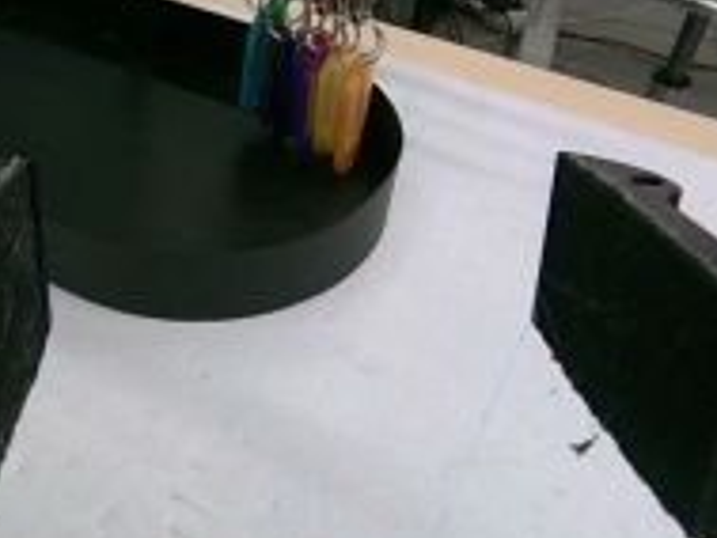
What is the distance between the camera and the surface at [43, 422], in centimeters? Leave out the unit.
23
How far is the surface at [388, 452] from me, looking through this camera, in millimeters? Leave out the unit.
238
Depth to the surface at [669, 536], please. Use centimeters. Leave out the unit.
23
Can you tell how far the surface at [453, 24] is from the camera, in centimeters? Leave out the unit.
193
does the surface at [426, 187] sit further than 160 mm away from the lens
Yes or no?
yes
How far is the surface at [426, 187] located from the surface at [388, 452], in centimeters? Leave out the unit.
13
